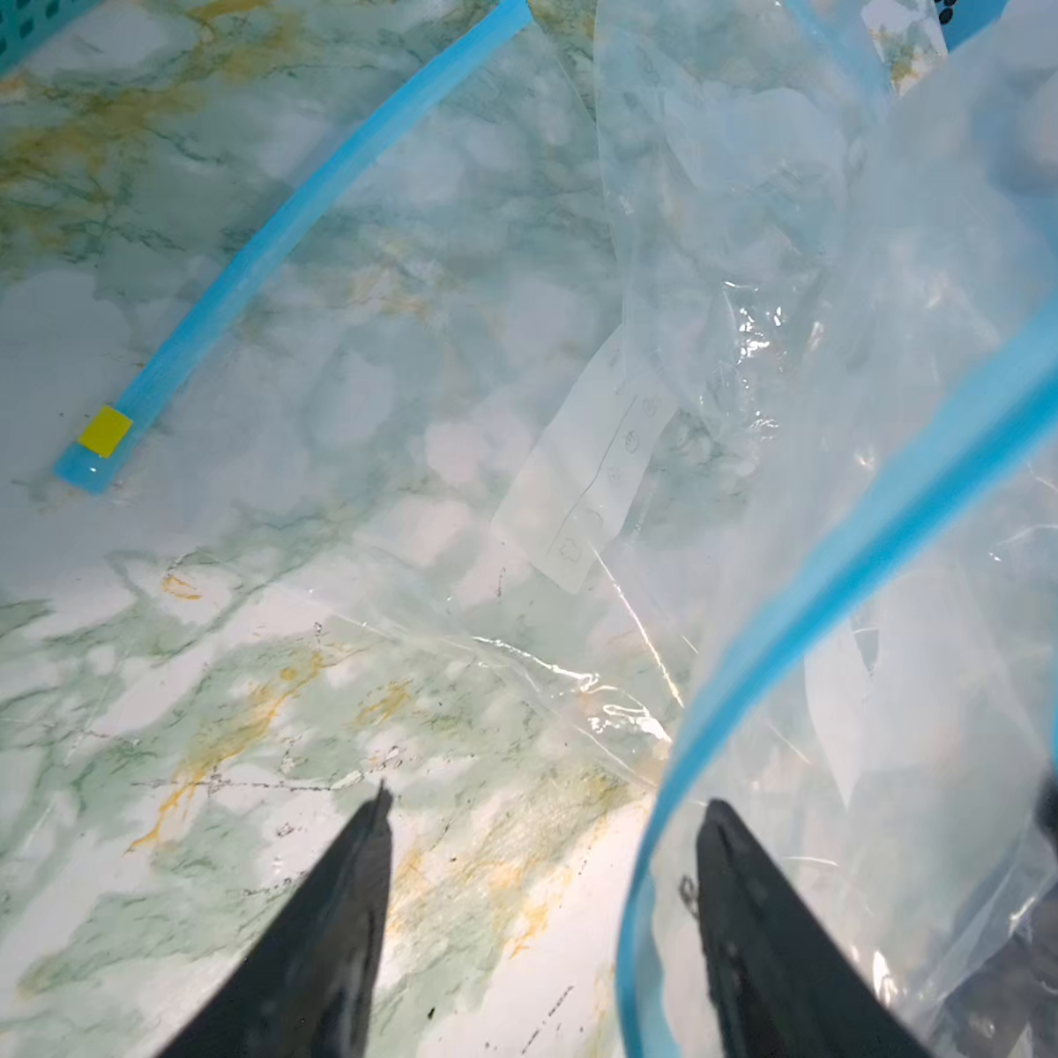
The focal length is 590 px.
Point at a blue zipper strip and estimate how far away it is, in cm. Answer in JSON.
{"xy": [81, 468], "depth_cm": 19.3}
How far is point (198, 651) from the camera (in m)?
0.202
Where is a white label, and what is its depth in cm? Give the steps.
Location: (569, 497)
Edges: (545, 429), (637, 489)
Apparent span = sqrt((637 - 545)^2 + (489 - 429)^2) = 110 px
Real span ≈ 5.5 cm
Depth = focal length * real span / apparent span = 590 * 5.5 / 110 = 29.5 cm
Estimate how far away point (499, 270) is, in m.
0.277
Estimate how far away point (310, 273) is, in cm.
23.5
